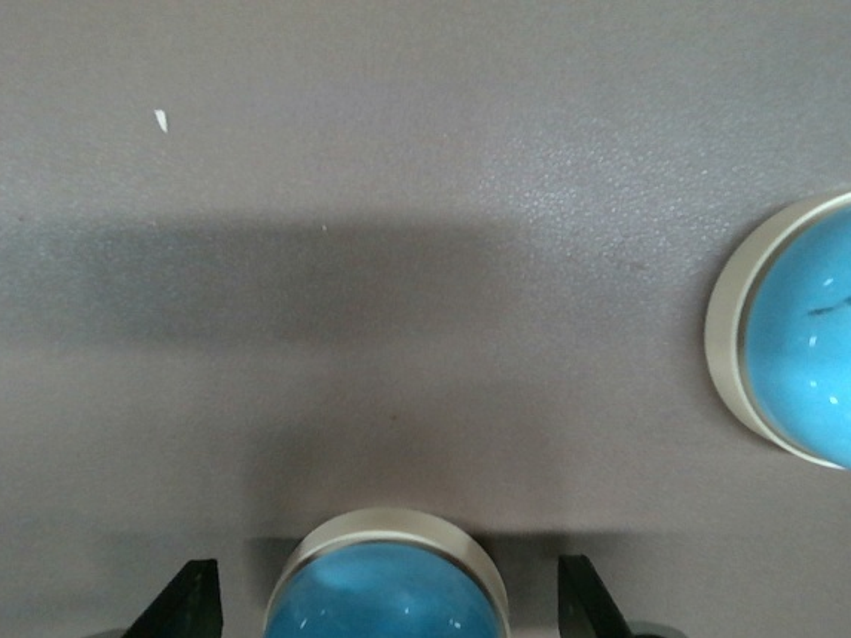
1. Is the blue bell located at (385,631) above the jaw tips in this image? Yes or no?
no
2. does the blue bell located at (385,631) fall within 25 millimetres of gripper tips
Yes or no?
no
